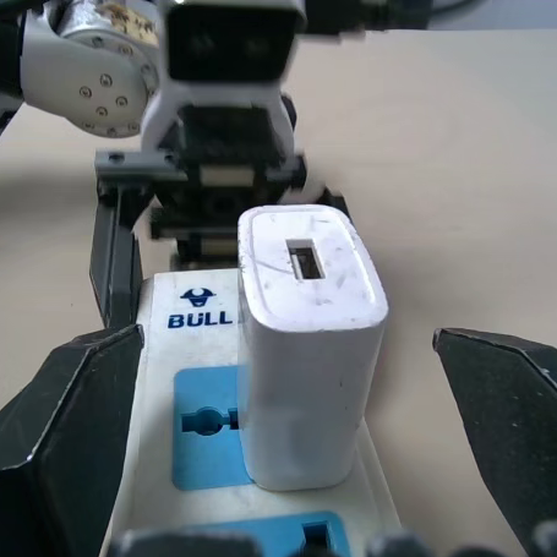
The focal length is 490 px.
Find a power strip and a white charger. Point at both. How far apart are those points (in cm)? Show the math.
Power strip: at (231, 491), depth ≈ 10.4 cm
White charger: at (309, 356), depth ≈ 8.3 cm
Difference across the image ≈ 3.5 cm
Depth difference = 10.4 - 8.3 = 2.1 cm
Straight-line distance = √(difference across the image² + depth difference²) = √(3.5² + 2.1²) = 4.1 cm
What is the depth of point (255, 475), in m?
0.102
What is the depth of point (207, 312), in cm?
14.7
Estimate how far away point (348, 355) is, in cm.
8.2
